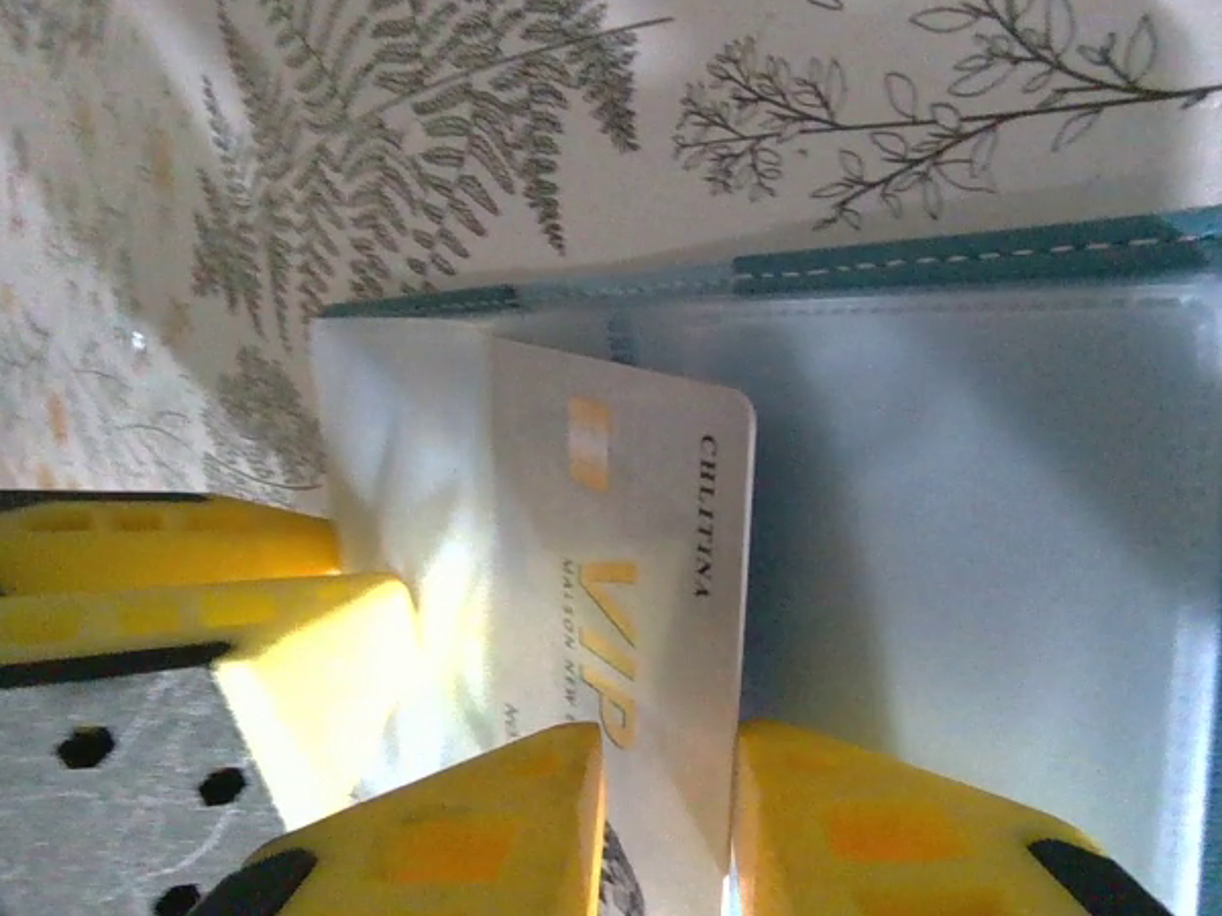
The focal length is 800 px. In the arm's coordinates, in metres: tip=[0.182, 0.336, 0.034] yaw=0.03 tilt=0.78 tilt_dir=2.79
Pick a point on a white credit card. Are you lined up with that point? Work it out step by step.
White credit card: at (567, 491)
Where the gripper would land if lowered straight down: (679, 755)
Gap right in the image ≈ -0.020 m
Gap up in the image ≈ 0.030 m
Image right, in the arm's axes = (cos(yaw), sin(yaw)) = (cos(0.03), sin(0.03)) = (1.000, 0.030)
Image up, in the arm's axes = (-sin(yaw), cos(yaw)) = (-0.030, 1.000)
Move = gap right · image right + gap up · image up = -0.020 · (1.000, 0.030) + 0.030 · (-0.030, 1.000) = (-0.021, 0.029) m
Goal = tip + move = (0.182, 0.336) + (-0.021, 0.029) = (0.161, 0.365) m
Length of the move = √((-0.021)² + 0.029²) = 0.036 m
Lined up (within 0.02 m)? 0.036 ≥ 0.02, so no
